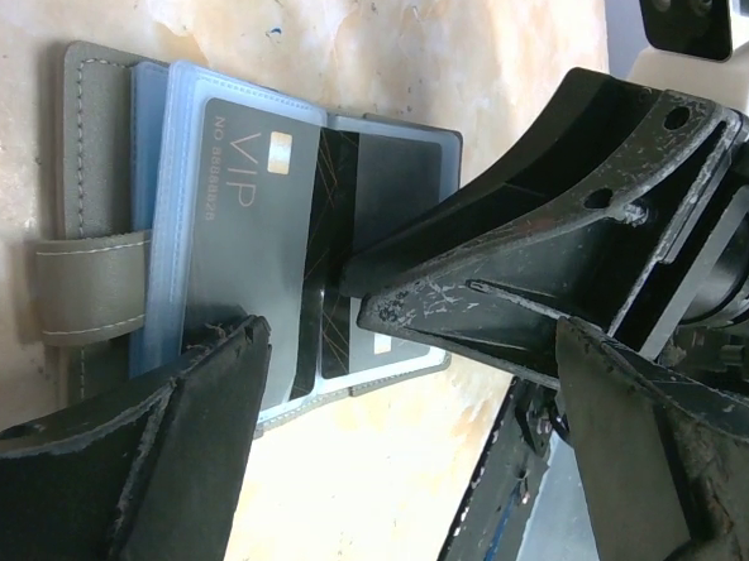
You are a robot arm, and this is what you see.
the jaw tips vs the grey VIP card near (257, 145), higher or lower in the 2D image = Lower.
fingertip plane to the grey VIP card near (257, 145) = 3.2 cm.
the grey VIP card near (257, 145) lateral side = Left.
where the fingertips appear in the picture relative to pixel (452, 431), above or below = Above.
